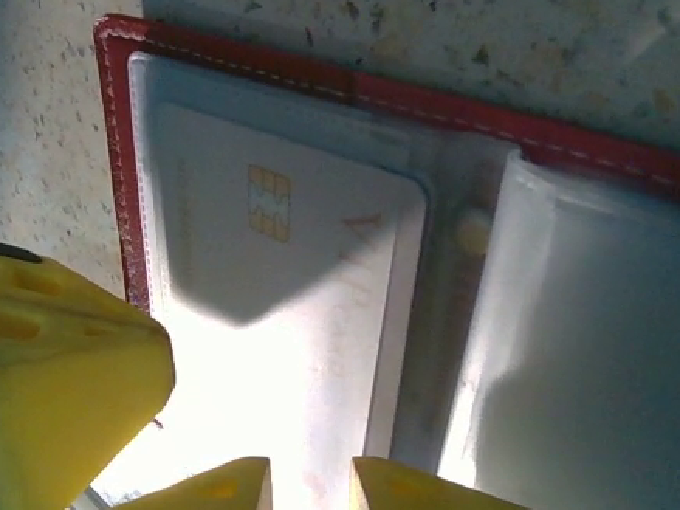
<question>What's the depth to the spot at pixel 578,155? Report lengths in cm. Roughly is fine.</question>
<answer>I'd say 7 centimetres.</answer>
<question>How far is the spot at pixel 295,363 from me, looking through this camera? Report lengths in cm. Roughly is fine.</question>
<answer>The depth is 11 centimetres.</answer>
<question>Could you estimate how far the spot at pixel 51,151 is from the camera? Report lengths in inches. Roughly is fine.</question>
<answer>The depth is 6 inches.</answer>
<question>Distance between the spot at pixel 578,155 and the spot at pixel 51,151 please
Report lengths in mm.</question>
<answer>About 134 millimetres.</answer>
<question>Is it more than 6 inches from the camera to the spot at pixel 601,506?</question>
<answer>Nope</answer>
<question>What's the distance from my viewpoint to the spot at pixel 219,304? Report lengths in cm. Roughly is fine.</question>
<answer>That's 11 centimetres.</answer>
